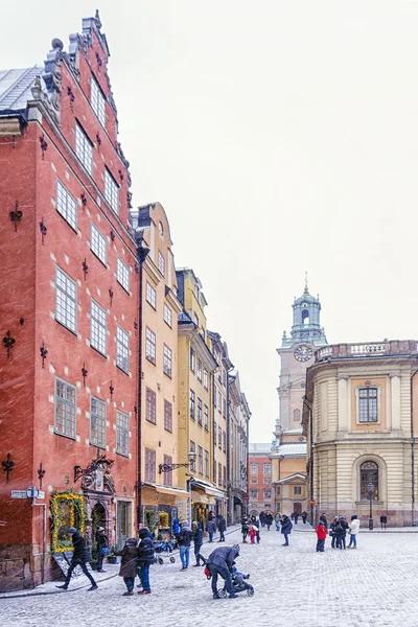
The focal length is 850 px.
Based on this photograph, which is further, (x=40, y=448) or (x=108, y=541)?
(x=108, y=541)

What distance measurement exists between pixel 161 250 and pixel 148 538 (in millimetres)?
19967

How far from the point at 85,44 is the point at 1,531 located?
15.4 meters

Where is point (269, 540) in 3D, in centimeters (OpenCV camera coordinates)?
(316, 1195, 4478)

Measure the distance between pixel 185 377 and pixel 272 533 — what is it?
1991 cm

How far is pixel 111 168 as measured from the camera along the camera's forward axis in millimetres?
29297

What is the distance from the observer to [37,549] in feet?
65.5

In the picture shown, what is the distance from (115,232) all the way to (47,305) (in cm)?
824

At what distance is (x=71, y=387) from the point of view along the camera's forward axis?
77.0 ft

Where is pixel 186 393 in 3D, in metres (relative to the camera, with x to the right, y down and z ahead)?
(-1.13, 4.03, 42.97)

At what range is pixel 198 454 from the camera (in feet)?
154

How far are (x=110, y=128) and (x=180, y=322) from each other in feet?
48.1

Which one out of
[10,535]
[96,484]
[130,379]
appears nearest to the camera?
[10,535]

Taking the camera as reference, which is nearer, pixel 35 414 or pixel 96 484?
pixel 35 414

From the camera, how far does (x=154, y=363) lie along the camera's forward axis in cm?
3491

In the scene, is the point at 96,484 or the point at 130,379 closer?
the point at 96,484

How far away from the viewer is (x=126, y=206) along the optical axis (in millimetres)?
31172

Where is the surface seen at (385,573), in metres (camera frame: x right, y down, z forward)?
(4.78, 7.06, 23.14)

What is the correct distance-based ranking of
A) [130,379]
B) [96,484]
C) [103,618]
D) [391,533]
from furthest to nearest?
[391,533] → [130,379] → [96,484] → [103,618]

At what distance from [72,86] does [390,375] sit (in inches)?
1505

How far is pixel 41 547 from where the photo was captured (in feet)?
66.3

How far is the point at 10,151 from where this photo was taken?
21.3 metres

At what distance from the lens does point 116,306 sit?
95.7ft
